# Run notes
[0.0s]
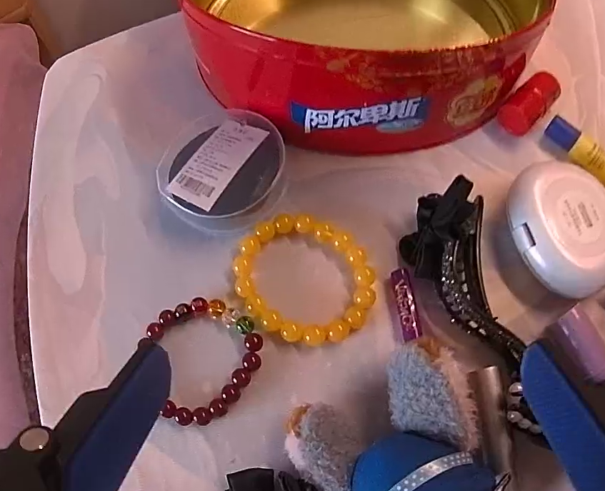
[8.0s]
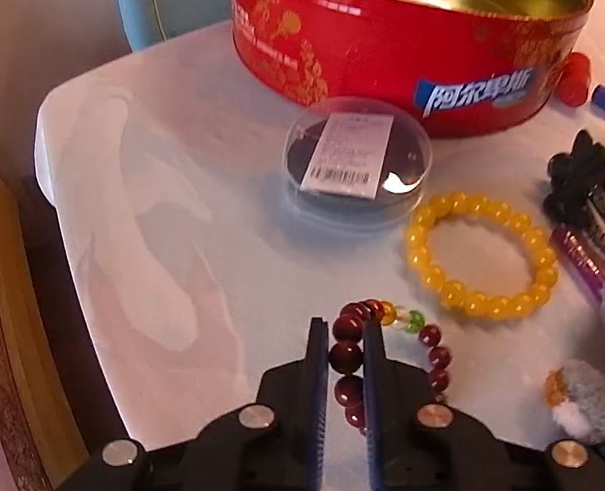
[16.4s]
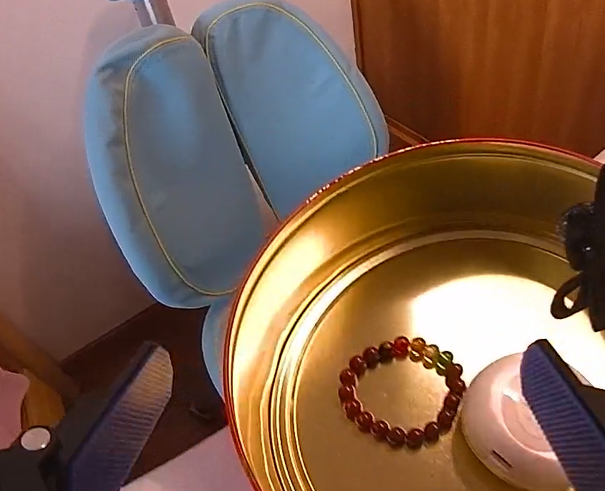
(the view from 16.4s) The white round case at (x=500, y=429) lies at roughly 18.6cm from the camera.
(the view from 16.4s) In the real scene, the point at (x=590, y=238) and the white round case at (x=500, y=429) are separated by 11.0cm, point to point.
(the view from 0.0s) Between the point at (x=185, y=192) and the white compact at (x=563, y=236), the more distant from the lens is the point at (x=185, y=192).
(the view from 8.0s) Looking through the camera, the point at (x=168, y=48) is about 29.9cm away.
